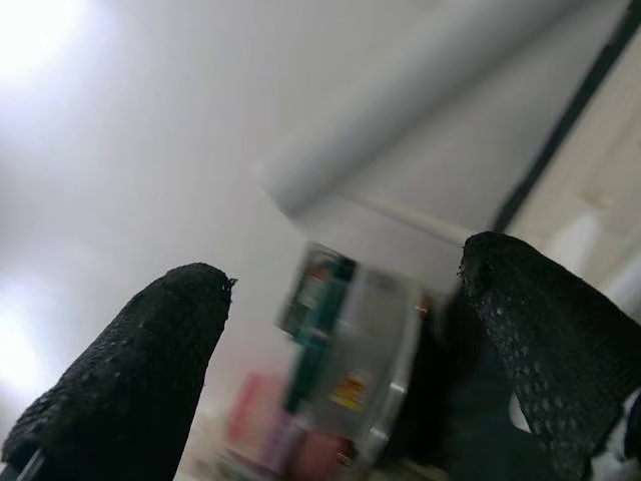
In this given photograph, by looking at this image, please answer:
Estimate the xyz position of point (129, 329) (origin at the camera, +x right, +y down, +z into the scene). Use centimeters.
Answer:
(-3.2, 1.5, 6.8)

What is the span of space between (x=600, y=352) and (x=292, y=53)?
861 millimetres

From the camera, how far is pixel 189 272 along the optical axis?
0.291 ft

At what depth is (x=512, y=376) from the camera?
77 mm

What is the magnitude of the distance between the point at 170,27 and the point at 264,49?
20.2cm

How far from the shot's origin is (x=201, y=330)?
0.269 ft

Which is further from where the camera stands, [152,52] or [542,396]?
[152,52]

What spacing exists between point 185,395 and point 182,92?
91.1 cm

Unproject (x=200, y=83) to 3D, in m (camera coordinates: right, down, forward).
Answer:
(-0.260, -0.330, 0.861)

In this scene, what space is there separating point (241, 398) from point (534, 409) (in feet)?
3.14

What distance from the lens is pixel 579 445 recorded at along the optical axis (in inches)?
2.46

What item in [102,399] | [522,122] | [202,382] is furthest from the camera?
[522,122]

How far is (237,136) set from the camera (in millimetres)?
875

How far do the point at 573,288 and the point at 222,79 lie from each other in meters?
0.89

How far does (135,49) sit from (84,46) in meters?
0.12

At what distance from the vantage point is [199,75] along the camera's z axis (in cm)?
85.8

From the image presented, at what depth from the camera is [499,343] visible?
82 mm

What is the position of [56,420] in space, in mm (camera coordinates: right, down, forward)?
(-36, 24, 55)

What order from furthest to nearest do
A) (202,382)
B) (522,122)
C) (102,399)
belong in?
(522,122) → (202,382) → (102,399)

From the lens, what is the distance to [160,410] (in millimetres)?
65

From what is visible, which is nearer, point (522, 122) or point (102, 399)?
point (102, 399)

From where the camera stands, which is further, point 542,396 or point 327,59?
point 327,59

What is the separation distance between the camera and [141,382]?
0.06 m
